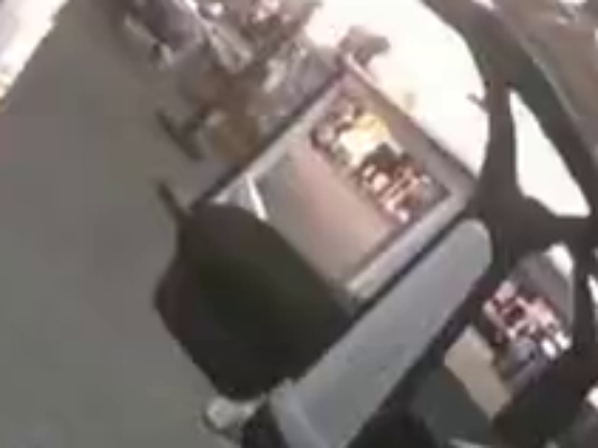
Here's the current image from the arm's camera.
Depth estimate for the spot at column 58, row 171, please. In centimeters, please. 255.6 cm.
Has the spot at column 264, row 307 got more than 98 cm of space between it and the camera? No.
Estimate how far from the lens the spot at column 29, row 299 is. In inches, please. 68.4 in.
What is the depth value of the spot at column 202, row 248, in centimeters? 74.9 cm.
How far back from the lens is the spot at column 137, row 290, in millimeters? 2331 mm.
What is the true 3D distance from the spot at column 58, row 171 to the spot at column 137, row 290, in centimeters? 46.5 cm.
